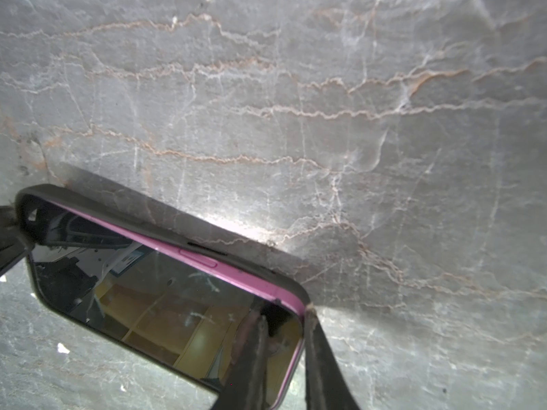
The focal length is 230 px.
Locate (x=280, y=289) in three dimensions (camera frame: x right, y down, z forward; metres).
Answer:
(0.004, 0.033, 0.097)

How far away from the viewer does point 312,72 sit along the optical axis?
8.0 centimetres

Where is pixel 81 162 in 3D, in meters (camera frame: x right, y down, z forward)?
(-0.094, -0.020, 0.119)

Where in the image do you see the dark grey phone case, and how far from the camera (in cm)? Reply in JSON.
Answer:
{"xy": [159, 232], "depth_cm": 11.2}

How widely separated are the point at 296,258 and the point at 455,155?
0.225ft

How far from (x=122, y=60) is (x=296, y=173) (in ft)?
0.279

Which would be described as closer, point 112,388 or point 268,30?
point 268,30

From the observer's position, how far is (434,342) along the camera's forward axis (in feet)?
0.313

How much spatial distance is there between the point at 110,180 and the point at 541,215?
17.5 centimetres

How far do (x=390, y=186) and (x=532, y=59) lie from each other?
0.052 metres

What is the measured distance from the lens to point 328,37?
7.6cm

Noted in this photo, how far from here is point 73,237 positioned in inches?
4.78

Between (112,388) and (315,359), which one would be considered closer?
(315,359)

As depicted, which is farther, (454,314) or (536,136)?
(454,314)

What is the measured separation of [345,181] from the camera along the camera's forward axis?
0.286 feet

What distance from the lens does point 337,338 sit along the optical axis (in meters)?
0.107

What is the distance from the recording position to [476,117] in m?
0.071

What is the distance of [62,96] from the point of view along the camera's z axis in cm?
11.1
